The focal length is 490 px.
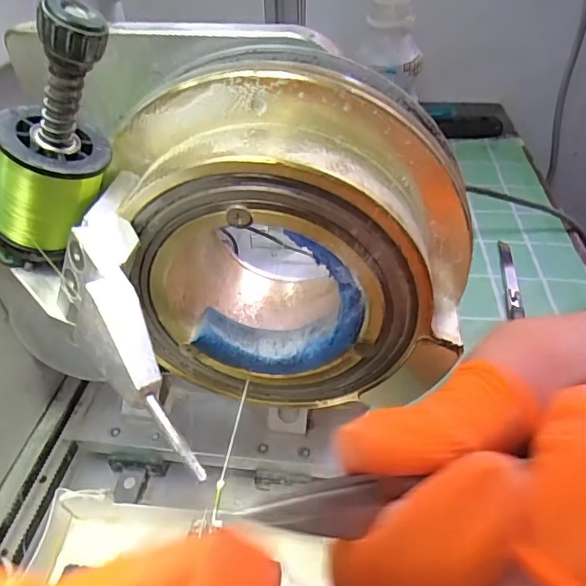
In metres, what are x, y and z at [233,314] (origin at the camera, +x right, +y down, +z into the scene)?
(-0.022, 0.008, 0.183)

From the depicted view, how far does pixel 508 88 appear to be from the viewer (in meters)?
0.60

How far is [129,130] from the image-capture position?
13.7 centimetres

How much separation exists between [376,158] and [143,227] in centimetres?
6.5

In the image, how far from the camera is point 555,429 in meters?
0.10

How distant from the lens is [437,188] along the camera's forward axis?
0.14m

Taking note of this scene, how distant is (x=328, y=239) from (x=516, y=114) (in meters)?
0.62

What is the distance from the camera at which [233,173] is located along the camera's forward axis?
11.8cm

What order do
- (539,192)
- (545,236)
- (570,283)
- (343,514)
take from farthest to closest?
(539,192), (545,236), (570,283), (343,514)

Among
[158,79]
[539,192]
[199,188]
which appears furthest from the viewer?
[539,192]

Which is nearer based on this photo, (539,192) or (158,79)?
(158,79)

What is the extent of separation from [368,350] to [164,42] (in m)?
0.11

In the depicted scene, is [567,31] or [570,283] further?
[567,31]

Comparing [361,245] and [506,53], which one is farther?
[506,53]

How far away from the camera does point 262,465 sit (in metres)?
0.23

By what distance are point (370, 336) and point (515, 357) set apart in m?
0.04

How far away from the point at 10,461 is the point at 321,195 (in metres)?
0.22

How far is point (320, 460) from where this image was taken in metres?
0.22

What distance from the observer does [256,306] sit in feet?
0.62

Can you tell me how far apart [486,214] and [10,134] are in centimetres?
40.0

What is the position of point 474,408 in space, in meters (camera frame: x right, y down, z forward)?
(0.042, 0.027, 0.115)

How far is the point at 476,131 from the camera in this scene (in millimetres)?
543

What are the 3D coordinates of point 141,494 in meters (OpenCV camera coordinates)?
(-0.072, 0.096, 0.233)
